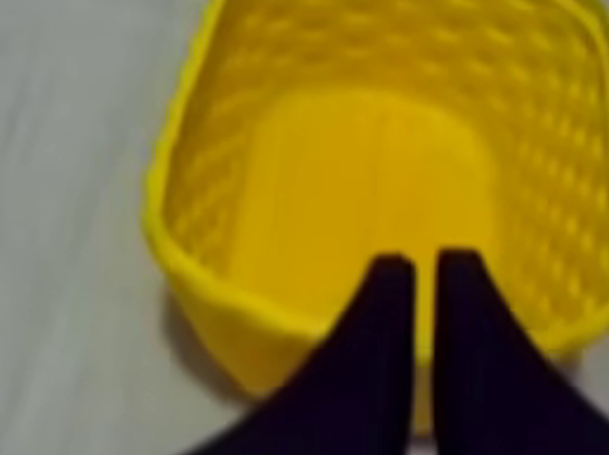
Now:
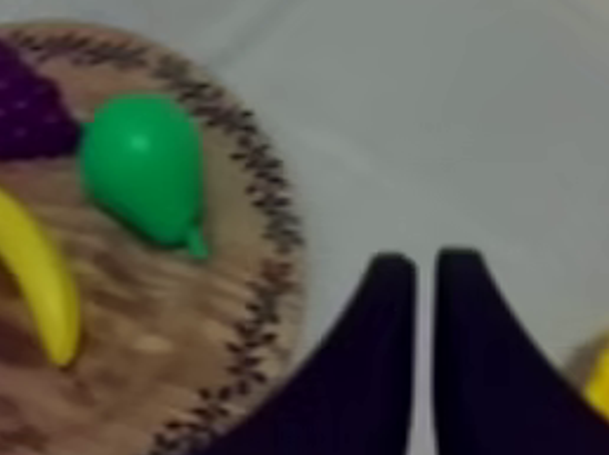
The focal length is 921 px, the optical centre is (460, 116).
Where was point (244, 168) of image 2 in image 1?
out of view
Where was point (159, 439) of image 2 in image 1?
out of view
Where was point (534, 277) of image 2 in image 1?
[177, 25]
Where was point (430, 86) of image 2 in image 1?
out of view
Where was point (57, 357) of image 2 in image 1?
out of view
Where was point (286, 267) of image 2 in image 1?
out of view
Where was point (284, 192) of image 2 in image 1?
out of view
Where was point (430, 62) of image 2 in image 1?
out of view
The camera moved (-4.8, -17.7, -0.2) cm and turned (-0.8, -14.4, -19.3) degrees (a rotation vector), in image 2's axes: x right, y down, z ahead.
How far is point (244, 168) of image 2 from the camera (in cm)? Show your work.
In image 1: out of view, so can't triangulate
Depth by eye ≈ 49.6 cm
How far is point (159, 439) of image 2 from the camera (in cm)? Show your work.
In image 1: out of view, so can't triangulate
Depth by eye ≈ 40.4 cm
